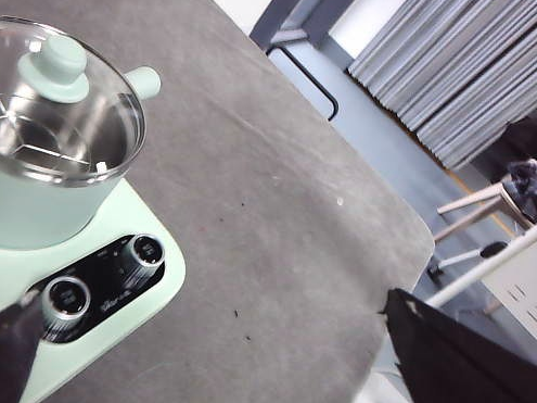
**Question:** From the camera's view, which way, left or right, would the gripper need to slide to meet the lid?
**Answer:** left

**Question:** If this photo were placed immediately to the left of another photo, would the mint-green knob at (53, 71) be closer to the join than to this photo's outer edge?
**Answer:** no

**Question:** Suppose the mint-green knob stays put and the gripper edges right from the camera's view. Does the gap between them shrink?
**Answer:** no

